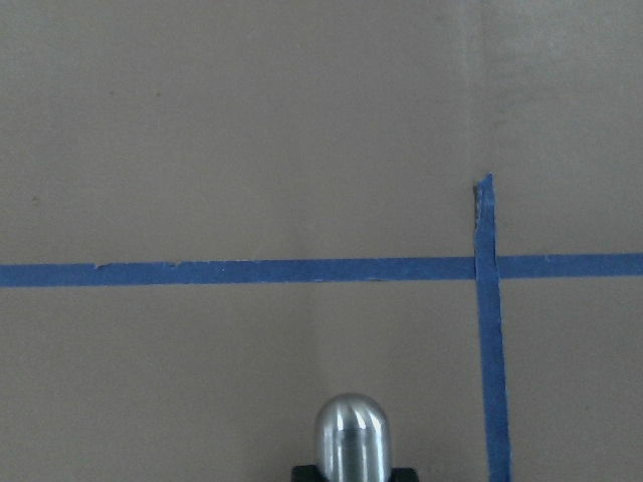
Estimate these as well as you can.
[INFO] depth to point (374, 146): 0.208 m
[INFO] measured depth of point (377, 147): 0.208 m
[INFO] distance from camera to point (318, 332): 0.198 m
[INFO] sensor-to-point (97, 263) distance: 0.203 m
